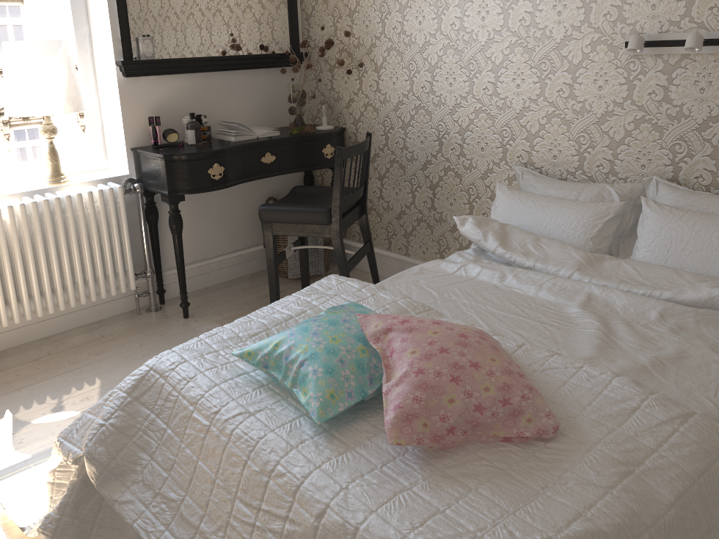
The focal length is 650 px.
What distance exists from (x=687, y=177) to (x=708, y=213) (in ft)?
1.01

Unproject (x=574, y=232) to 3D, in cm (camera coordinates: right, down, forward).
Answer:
(77, -13, 231)

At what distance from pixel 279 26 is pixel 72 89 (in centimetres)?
122

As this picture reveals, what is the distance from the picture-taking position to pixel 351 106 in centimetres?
350

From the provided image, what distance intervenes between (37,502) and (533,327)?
58.4 inches

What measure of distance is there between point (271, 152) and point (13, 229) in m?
1.22

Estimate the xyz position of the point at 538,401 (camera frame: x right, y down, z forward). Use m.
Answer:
(0.35, 0.26, 1.32)

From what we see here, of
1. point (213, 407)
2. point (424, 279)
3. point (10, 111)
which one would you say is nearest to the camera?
point (213, 407)

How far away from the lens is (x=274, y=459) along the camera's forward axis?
1321 millimetres

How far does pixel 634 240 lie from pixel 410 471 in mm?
1514

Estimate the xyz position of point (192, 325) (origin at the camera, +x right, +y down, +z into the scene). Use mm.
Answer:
(-799, 264, 3137)

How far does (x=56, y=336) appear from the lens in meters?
3.08

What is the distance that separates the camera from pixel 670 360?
5.33ft

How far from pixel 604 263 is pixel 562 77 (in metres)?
0.86

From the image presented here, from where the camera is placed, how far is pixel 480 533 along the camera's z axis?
108cm

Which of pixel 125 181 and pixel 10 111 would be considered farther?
pixel 125 181

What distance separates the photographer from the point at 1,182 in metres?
3.03

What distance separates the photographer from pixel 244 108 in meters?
3.52

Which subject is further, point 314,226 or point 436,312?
point 314,226

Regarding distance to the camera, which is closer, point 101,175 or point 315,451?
point 315,451

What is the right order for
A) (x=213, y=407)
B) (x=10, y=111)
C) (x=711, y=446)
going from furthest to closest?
(x=10, y=111) → (x=213, y=407) → (x=711, y=446)

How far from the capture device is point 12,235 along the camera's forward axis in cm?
273

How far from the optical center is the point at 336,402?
1378 millimetres
